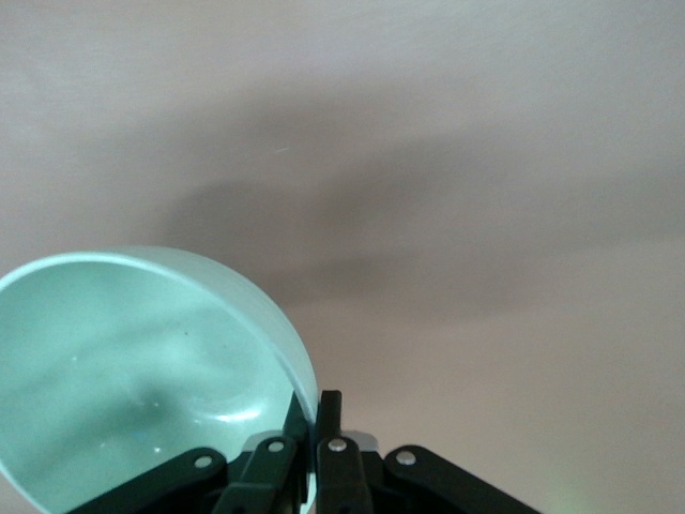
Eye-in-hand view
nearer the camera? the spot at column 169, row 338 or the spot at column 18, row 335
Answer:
spot at column 18, row 335
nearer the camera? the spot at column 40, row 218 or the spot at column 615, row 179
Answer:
spot at column 615, row 179
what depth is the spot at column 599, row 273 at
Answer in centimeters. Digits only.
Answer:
28.2
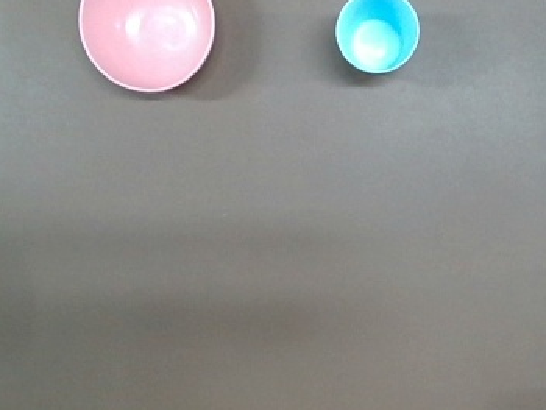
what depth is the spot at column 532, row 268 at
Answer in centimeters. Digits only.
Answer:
62.7
